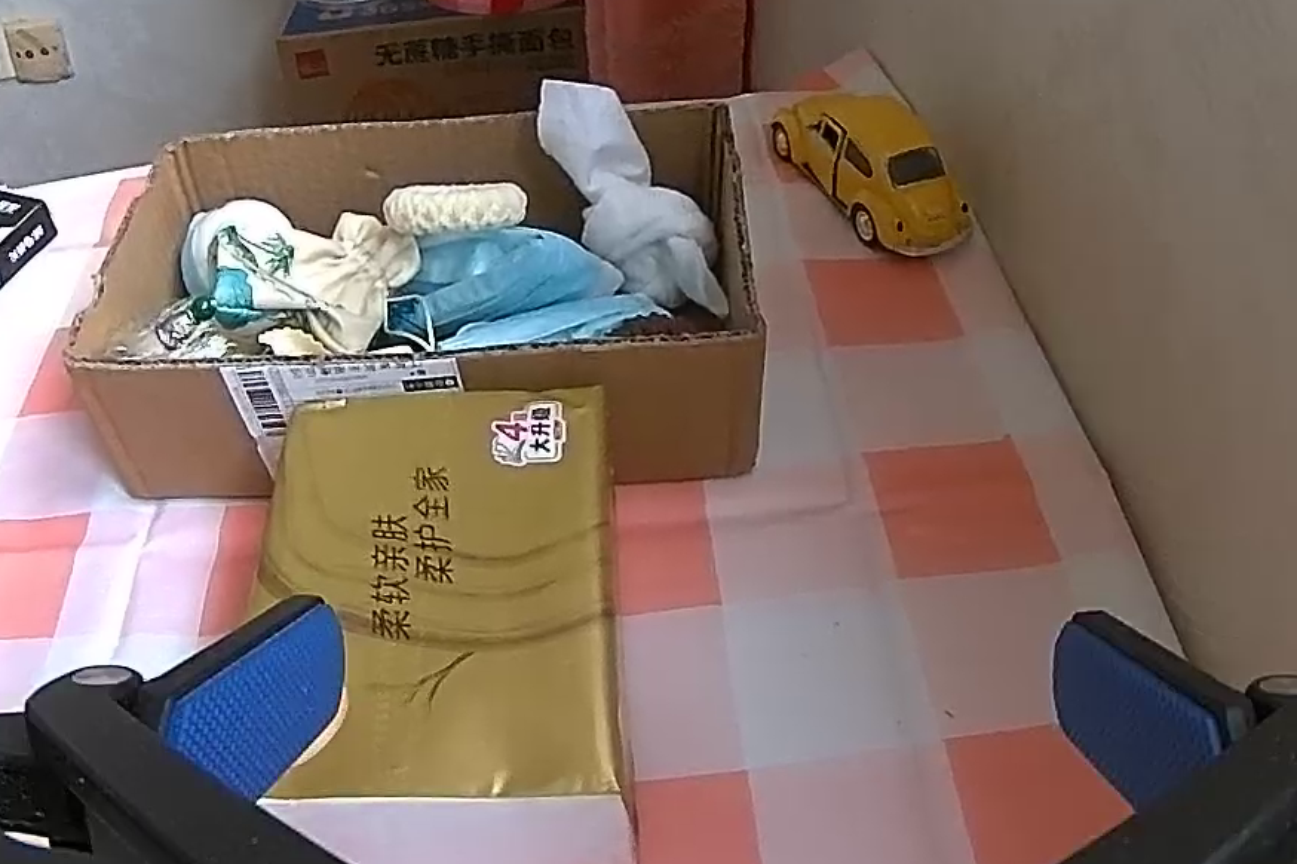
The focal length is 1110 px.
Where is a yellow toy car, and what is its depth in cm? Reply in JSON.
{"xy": [883, 187], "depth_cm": 45.6}
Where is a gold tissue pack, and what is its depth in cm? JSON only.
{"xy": [453, 603], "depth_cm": 26.0}
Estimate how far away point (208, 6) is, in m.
1.256
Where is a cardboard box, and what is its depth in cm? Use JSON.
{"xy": [687, 408], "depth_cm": 34.6}
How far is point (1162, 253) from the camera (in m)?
0.330
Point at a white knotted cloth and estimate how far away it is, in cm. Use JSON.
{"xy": [638, 217], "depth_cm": 40.1}
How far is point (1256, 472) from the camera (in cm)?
28.5
